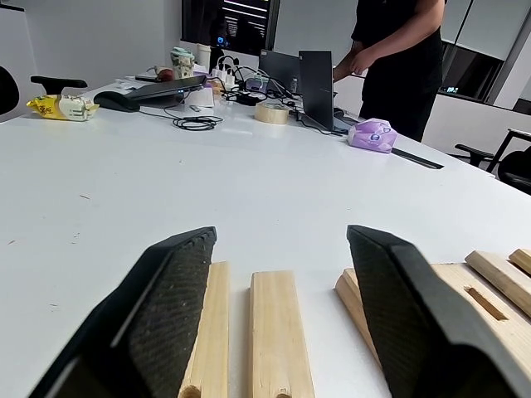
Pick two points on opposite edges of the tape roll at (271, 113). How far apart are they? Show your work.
Physical size ≈ 10.8 cm
Opposite edges: (255, 112), (288, 115)
Apparent size = √((288 − 255)² + (115 − 112)²) = 33 px
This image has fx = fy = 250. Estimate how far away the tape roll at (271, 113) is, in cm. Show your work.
Depth = focal length × physical size / apparent size = 250 × 10.8 / 33 = 81.8 cm
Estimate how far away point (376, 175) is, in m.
0.54
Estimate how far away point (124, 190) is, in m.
0.31
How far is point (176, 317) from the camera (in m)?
0.07
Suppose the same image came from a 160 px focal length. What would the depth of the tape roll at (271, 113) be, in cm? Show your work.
Depth = focal length × physical size / apparent size = 160 × 10.8 / 33 = 52.4 cm
